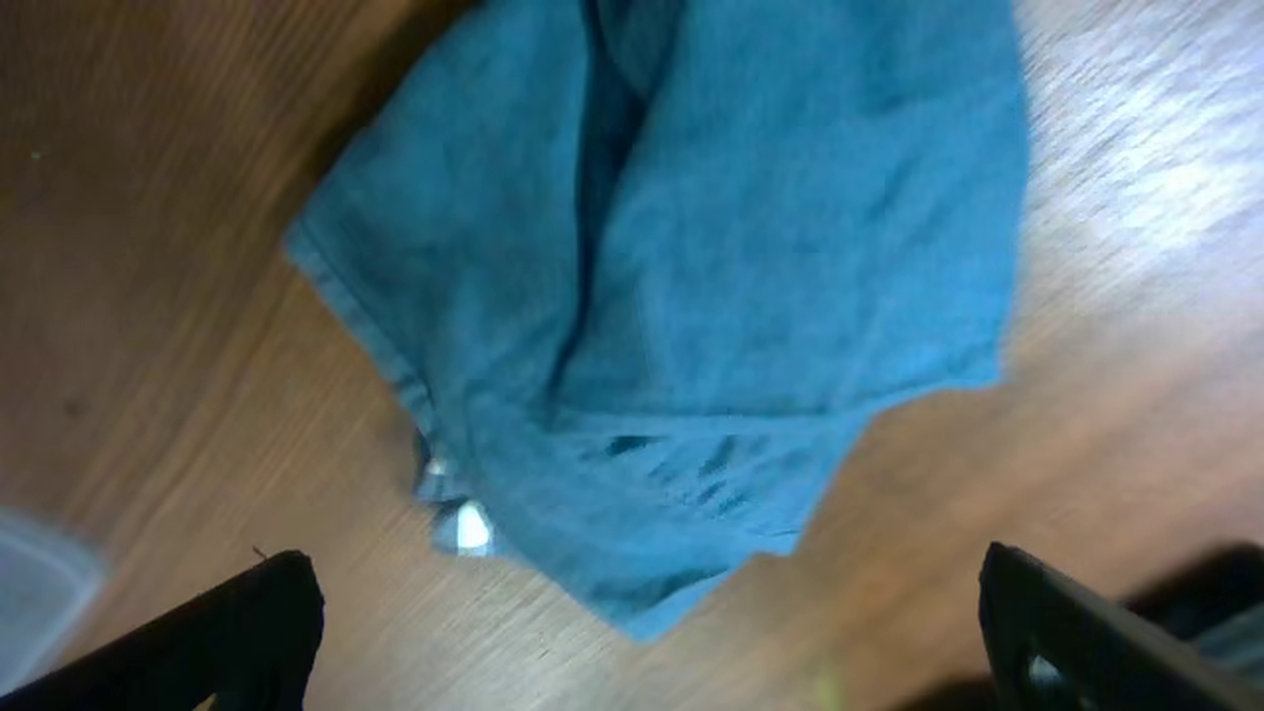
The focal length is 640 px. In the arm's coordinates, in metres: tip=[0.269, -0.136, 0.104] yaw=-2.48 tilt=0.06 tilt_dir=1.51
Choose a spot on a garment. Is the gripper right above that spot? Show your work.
Garment: pixel (656, 234)
Where the gripper would land: (639, 362)
Offset right in the image ≈ 0.003 m
Offset up in the image ≈ 0.032 m
Image right, in the arm's axes = (cos(yaw), sin(yaw)) = (cos(-2.48), sin(-2.48)) = (-0.789, -0.614)
Image up, in the arm's axes = (-sin(yaw), cos(yaw)) = (0.614, -0.789)
Move = offset right * image right + offset up * image up = 0.003 * (-0.789, -0.614) + 0.032 * (0.614, -0.789) = (0.017, -0.027) m
Target = tip + move = (0.269, -0.136) + (0.017, -0.027) = (0.286, -0.163) m
Distance to move = sqrt(0.017^2 + (-0.027)^2) = 0.032 m
Lined up (within 0.02 m)? 0.032 >= 0.02, so no
